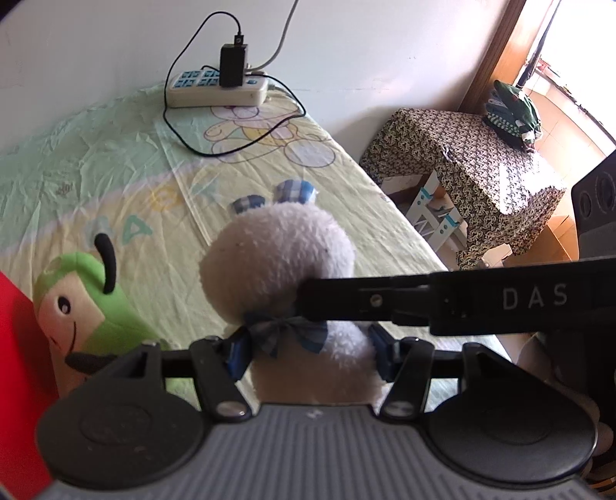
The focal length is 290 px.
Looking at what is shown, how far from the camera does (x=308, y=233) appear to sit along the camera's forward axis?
0.12 meters

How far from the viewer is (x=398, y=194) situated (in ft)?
4.39

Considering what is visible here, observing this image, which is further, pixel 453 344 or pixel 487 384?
pixel 453 344

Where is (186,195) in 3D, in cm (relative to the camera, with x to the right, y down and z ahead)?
(-14.1, -6.5, 28.3)

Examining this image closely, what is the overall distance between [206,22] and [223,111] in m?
0.22

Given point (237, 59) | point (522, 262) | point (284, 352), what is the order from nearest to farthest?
point (284, 352)
point (237, 59)
point (522, 262)

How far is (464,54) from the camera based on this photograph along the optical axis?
74.5cm

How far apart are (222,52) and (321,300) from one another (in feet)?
1.30

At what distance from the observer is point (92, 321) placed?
132mm

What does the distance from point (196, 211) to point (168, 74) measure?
356mm

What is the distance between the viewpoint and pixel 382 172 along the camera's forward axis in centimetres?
100.1

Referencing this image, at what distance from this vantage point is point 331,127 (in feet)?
2.59

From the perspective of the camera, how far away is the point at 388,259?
11.14 inches

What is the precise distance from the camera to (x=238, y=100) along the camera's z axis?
386 mm

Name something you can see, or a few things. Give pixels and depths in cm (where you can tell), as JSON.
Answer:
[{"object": "white plush rabbit", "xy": [277, 262], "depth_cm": 11.5}, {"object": "green plush toy", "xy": [84, 307], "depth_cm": 13.3}, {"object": "black charger", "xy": [233, 65], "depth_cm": 33.7}, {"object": "bed", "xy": [115, 173], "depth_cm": 28.3}, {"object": "red box", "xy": [15, 346]}, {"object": "black bar", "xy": [423, 300], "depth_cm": 8.2}]

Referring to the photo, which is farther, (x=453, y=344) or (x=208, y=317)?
(x=453, y=344)

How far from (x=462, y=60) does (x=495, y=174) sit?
0.48 metres

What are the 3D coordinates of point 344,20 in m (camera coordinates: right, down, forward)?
(0.063, -0.548, 0.499)
